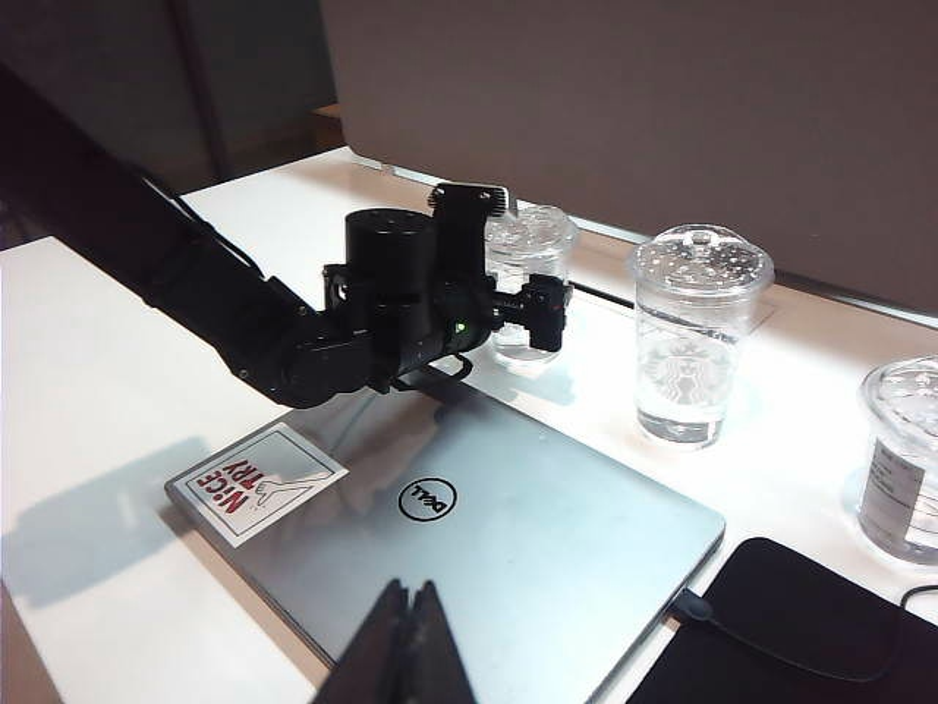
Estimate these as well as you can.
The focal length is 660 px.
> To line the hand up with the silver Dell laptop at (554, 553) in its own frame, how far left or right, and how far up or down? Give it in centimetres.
5.2 right, then 23.9 down
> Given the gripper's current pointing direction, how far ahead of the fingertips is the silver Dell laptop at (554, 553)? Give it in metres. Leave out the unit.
0.223
